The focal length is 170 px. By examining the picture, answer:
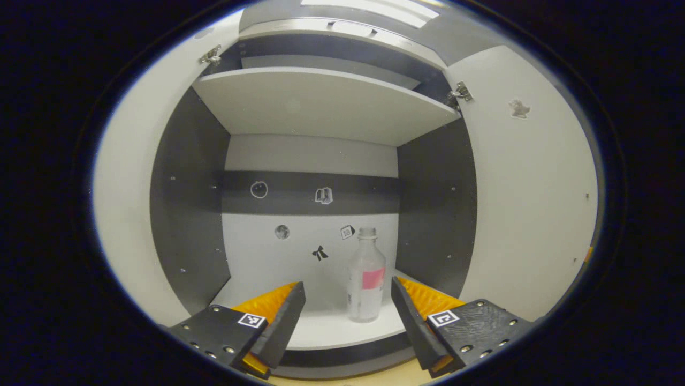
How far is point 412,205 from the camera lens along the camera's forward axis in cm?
44.1

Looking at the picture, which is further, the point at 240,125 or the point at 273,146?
the point at 273,146

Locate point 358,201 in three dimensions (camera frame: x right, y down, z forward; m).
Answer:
(0.045, 0.017, 0.468)

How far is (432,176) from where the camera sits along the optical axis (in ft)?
1.213

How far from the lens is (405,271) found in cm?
44.5

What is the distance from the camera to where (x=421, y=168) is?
0.404 meters

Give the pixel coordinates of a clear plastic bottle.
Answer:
(366,276)

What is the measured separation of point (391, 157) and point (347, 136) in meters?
0.162

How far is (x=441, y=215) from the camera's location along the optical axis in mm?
336

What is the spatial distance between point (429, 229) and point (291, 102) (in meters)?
0.433

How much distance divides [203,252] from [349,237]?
1.208 ft

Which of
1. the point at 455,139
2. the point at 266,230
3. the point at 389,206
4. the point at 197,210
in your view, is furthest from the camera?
the point at 389,206

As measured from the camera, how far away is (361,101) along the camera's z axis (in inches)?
10.43

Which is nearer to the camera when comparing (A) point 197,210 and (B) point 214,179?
(A) point 197,210

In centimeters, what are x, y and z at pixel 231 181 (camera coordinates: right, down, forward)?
(-28.0, -4.2, 37.0)

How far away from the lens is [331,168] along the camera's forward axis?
45.1cm

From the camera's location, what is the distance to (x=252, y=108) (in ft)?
0.860

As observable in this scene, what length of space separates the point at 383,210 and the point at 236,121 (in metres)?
0.474
